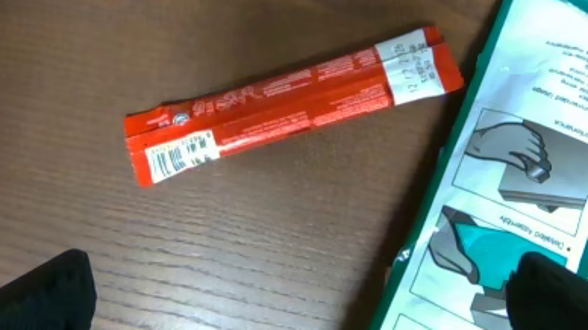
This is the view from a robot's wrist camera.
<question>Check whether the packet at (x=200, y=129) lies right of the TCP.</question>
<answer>no</answer>
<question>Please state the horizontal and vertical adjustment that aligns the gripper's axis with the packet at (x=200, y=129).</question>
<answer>The gripper should go 4.3 cm to the left and 3.7 cm down.</answer>
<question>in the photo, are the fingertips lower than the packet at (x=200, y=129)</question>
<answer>Yes.</answer>
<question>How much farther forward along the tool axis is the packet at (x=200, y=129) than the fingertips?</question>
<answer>About 12.6 cm, forward only.</answer>
